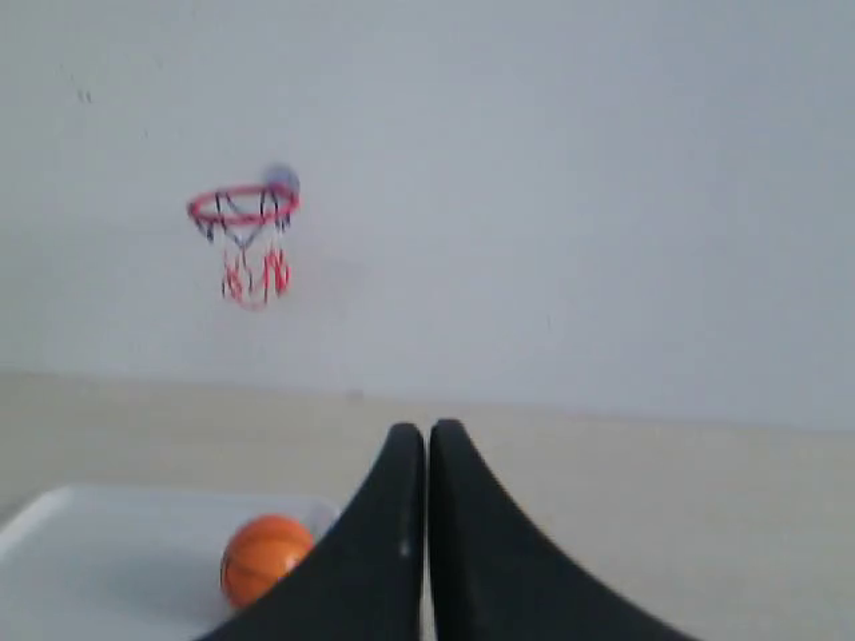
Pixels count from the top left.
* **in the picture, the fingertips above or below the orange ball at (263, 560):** above
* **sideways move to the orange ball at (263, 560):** 9.7 cm to the left
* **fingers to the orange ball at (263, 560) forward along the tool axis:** 22.5 cm
